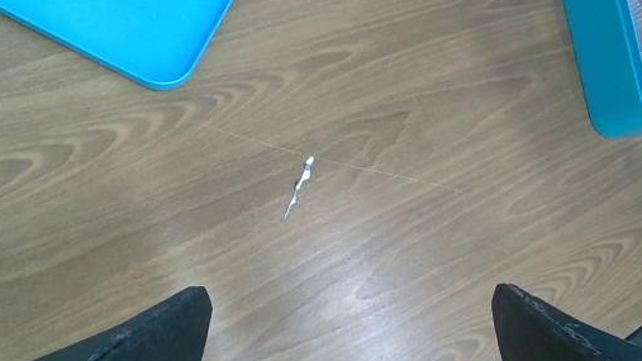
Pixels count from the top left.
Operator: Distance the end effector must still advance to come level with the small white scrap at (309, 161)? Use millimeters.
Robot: 185 mm
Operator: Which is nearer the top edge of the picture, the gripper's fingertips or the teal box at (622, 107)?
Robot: The teal box at (622, 107)
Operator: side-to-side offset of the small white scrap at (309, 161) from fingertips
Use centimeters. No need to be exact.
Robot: Left by 3 cm
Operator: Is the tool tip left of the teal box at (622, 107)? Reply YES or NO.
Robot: YES
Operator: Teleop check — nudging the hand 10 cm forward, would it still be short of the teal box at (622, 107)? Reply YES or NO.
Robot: YES
